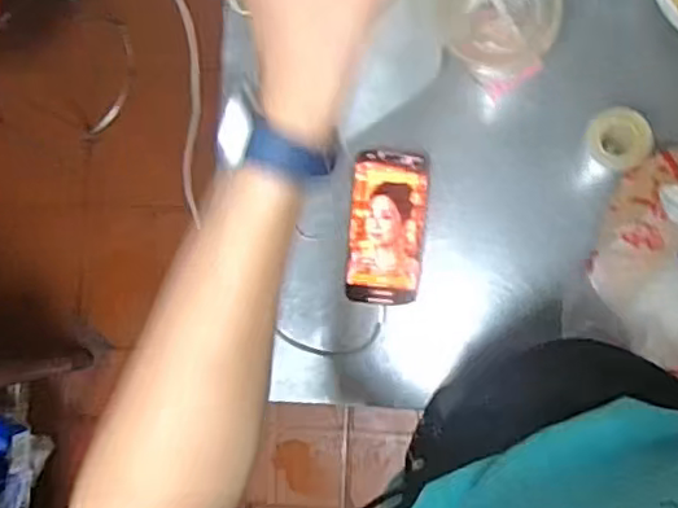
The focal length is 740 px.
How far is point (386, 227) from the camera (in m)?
0.680
